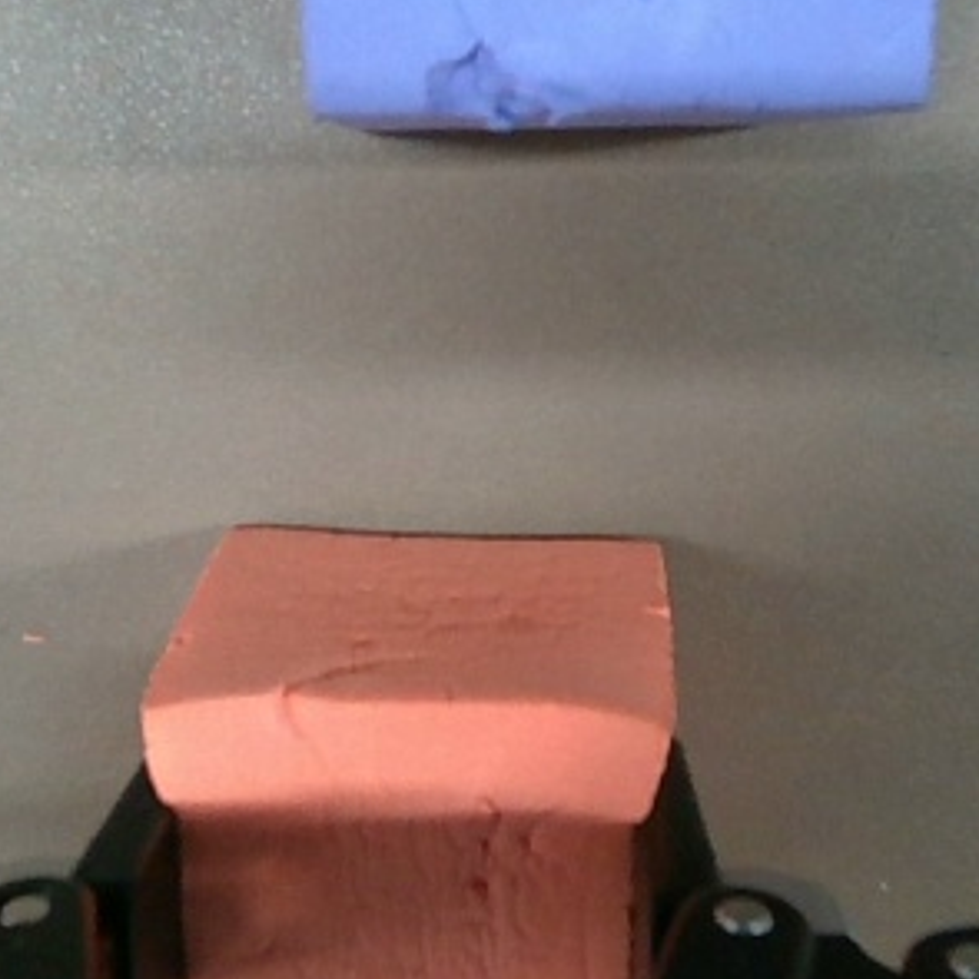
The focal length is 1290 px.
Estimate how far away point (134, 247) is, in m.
0.185
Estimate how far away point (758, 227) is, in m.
0.186
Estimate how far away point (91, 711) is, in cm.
19.6
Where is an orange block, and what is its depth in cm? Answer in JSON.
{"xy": [409, 731], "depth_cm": 13.8}
